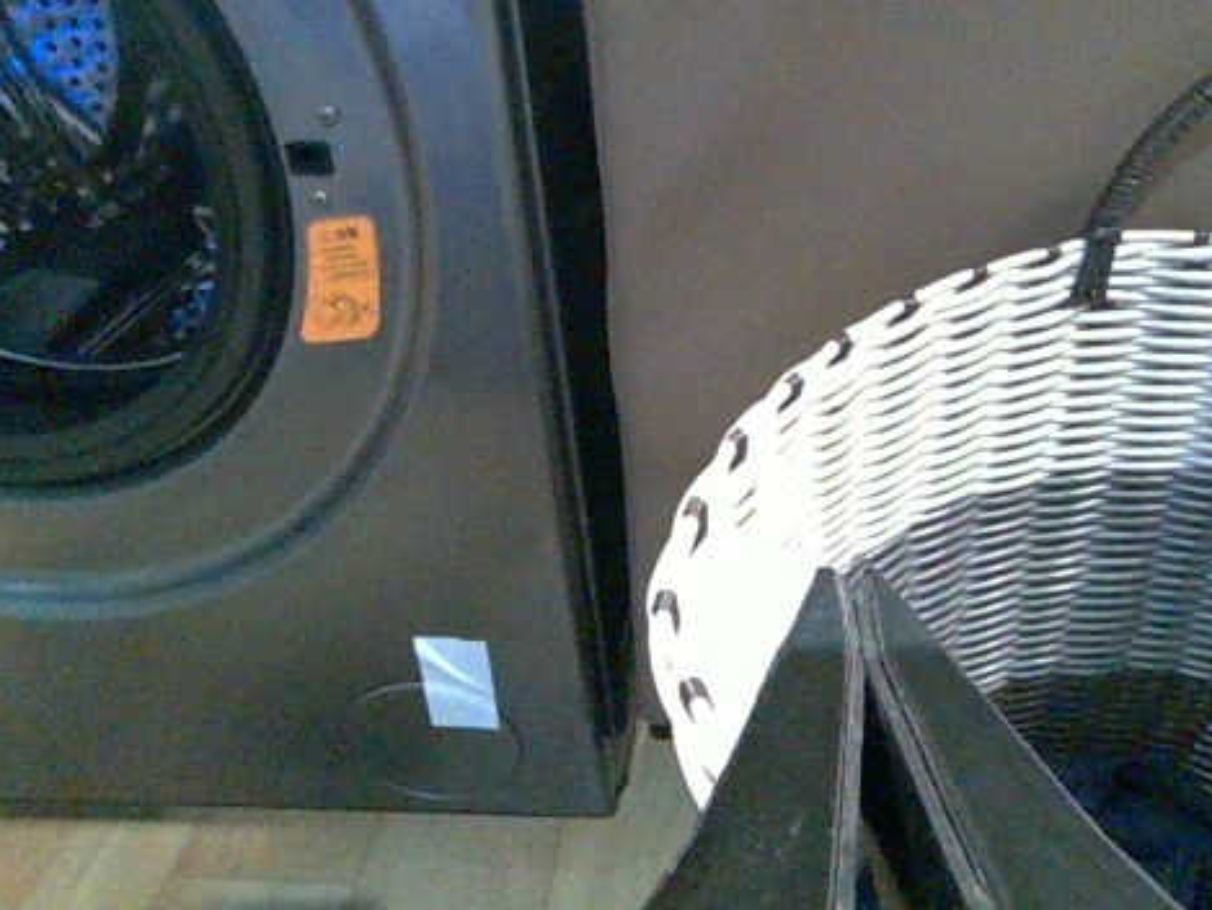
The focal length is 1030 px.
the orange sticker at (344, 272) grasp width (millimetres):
32
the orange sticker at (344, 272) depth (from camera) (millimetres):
452
